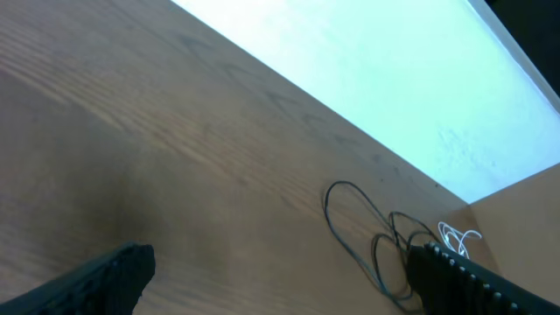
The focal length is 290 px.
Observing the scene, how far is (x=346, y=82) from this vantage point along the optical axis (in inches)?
27.00

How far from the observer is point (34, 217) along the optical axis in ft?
0.825

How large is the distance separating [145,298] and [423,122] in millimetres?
751

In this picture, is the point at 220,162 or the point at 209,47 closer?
the point at 220,162

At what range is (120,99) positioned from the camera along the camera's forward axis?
37.3 centimetres

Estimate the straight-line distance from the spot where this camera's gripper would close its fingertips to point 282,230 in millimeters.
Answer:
334

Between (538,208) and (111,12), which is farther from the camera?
(538,208)

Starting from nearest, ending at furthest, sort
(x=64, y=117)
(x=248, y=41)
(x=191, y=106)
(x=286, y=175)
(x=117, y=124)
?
(x=64, y=117) < (x=117, y=124) < (x=191, y=106) < (x=286, y=175) < (x=248, y=41)

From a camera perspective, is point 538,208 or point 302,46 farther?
point 538,208

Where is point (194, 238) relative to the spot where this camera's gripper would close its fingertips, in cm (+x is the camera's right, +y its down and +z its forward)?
(-10.1, 6.0, 23.6)

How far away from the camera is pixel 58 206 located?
26.7cm

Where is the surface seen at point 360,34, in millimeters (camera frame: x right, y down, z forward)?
(167, -262, 601)

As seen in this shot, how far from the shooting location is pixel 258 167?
0.462 meters

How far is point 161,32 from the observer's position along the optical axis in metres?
0.499

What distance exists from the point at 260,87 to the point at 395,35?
30.9 cm

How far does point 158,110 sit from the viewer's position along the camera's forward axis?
401mm

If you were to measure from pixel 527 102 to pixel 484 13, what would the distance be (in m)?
0.302

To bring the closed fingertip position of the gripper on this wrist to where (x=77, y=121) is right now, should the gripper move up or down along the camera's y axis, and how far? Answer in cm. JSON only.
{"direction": "up", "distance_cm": 7.6}

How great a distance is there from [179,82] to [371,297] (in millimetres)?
465

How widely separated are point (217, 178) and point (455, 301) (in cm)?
35.6

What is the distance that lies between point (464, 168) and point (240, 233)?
0.825m

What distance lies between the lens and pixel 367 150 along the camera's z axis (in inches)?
29.21

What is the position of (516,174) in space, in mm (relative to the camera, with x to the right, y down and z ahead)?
(762, 54, 913)

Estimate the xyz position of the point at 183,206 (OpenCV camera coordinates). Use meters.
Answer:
(-0.120, 0.059, 0.345)

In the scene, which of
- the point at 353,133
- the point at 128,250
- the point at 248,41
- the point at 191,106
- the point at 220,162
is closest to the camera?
the point at 128,250

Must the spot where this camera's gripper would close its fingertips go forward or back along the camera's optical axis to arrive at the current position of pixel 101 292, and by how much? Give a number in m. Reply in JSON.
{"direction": "back", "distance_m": 0.028}

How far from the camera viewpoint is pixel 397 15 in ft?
1.876
